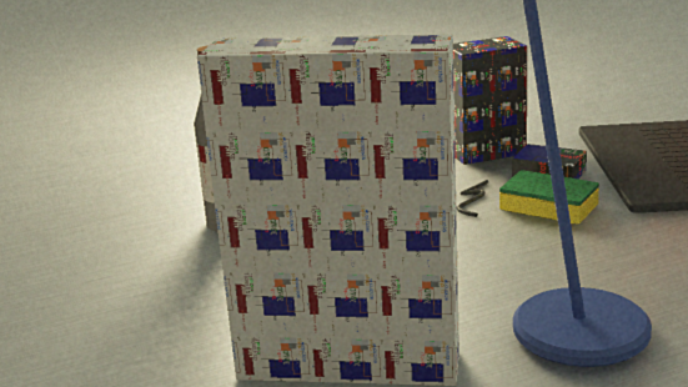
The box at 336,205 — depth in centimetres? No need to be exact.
87 centimetres
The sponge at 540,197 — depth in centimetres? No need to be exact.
124 centimetres
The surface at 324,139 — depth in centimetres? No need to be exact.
85 centimetres
